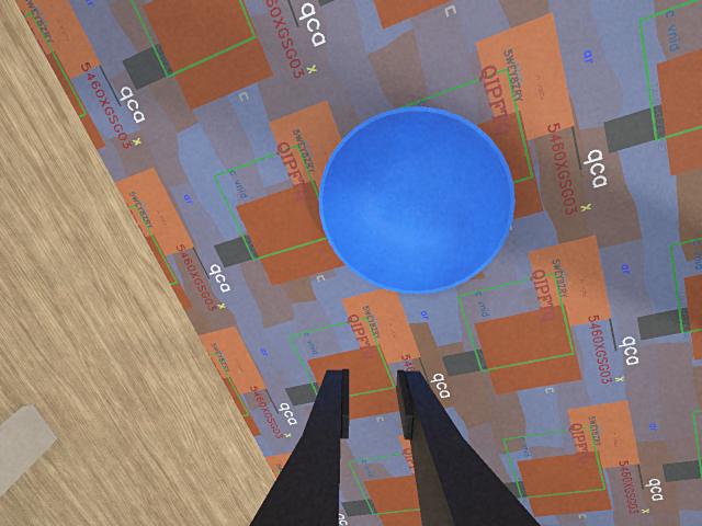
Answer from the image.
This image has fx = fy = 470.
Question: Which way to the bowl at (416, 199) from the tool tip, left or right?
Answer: The answer is right.

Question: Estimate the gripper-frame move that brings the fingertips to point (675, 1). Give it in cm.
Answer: Travel 21.6 cm to the right, 15.7 cm up and 22.4 cm forward.

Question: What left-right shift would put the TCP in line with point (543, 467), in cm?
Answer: Roughly 20.1 cm to the right.

